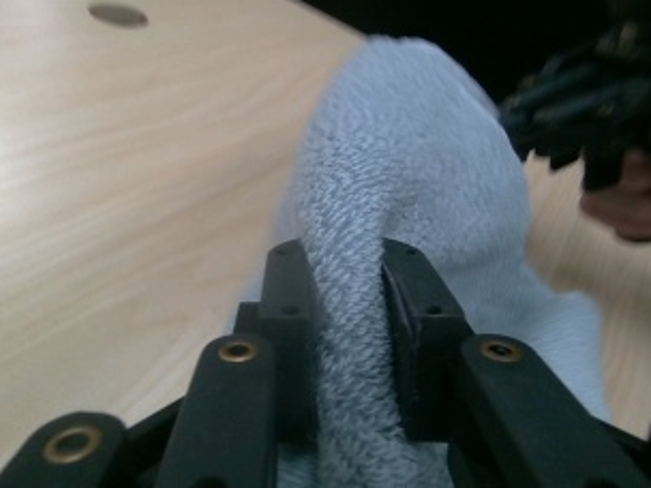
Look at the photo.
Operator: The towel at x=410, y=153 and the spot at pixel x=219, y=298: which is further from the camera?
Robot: The spot at pixel x=219, y=298
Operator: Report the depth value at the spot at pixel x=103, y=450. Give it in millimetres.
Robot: About 53mm
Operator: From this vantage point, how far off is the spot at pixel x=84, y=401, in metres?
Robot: About 0.164m
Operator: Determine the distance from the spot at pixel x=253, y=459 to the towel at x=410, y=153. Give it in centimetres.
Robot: About 10.8cm
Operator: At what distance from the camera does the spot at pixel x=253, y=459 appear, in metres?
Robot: About 0.050m
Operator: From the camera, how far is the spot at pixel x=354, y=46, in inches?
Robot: About 20.7in
